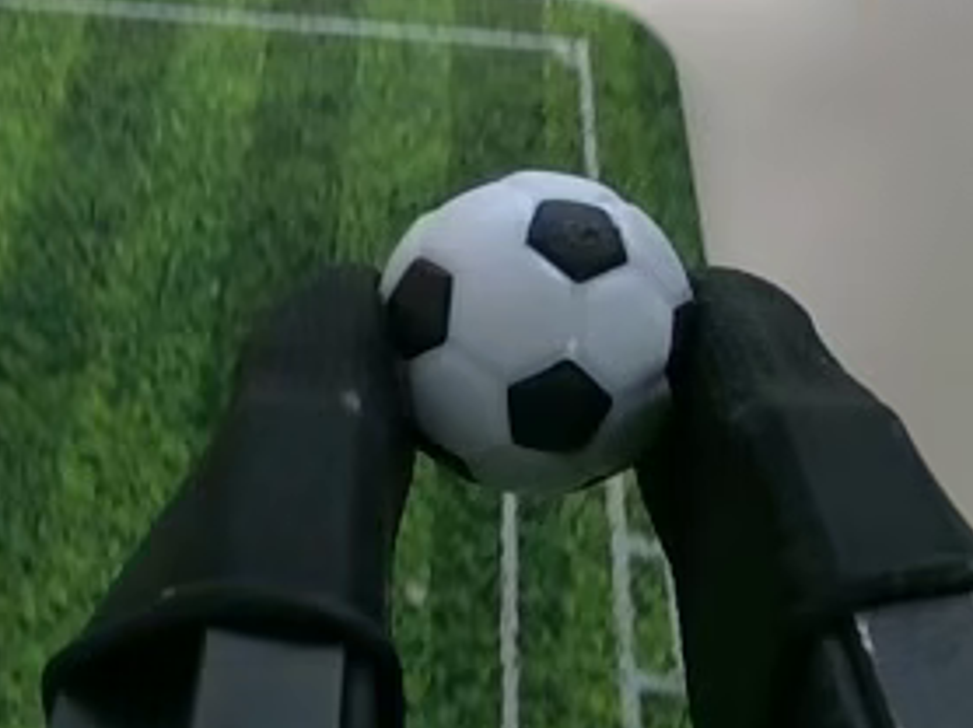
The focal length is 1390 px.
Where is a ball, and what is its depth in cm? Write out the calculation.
Pixel: (537, 295)
Edge pixels: (502, 181), (588, 481)
Size in the image = sqrt((588 - 502)^2 + (481 - 181)^2) = 312 px
Actual size ≈ 2.2 cm
Distance from the camera = focal length * actual size / size in the image = 1390 * 2.2 / 312 = 9.8 cm
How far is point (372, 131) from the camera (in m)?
0.184
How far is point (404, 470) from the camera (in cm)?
8.8
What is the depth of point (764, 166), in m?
0.184
